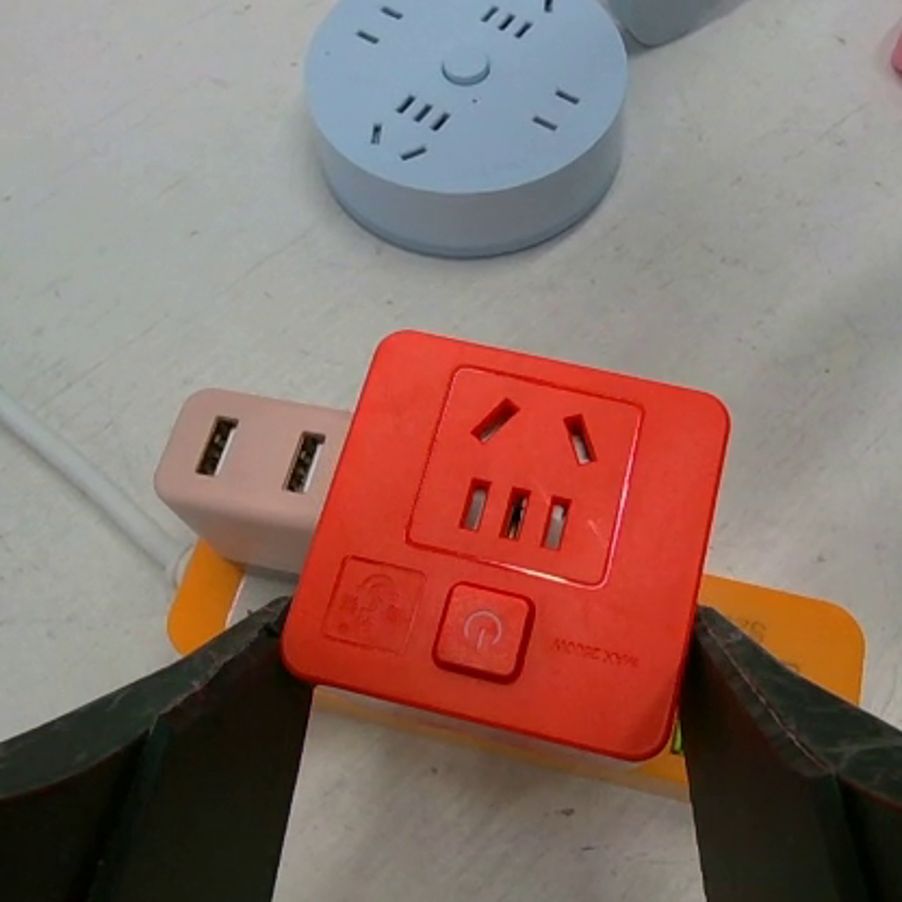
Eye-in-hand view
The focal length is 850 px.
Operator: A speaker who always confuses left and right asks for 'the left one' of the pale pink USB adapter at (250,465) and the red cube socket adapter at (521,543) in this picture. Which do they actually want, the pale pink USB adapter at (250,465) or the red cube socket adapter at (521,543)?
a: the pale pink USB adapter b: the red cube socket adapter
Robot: b
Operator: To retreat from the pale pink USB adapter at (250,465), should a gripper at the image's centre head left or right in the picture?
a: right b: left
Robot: a
